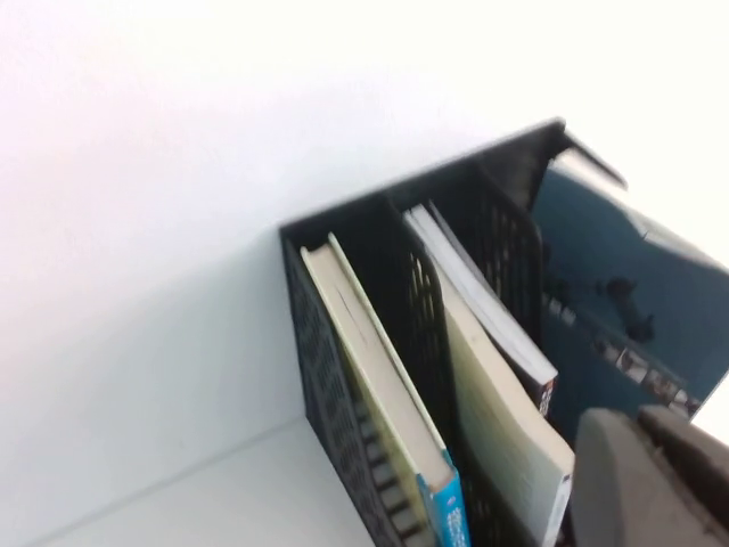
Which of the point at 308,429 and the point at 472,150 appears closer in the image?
the point at 472,150

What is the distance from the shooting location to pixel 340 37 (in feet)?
1.464

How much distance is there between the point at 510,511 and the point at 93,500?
374 mm

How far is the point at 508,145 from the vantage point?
59.3 cm

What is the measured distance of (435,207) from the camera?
58.0cm

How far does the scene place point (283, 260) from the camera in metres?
0.552

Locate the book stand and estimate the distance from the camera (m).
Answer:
(332,389), 0.557 m

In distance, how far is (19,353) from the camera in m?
0.482

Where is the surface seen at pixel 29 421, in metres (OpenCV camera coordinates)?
(-0.252, 0.106, 0.528)

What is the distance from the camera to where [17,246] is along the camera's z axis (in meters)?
0.425

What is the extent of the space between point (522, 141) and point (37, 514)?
534mm

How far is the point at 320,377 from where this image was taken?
0.586 m

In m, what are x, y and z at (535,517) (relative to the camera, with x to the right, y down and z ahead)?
(0.125, 0.168, 0.493)

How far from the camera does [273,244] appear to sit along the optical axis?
1.759 ft

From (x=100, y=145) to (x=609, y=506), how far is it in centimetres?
38.6

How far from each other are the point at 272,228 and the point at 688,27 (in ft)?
1.404

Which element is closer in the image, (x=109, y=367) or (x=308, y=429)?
(x=109, y=367)
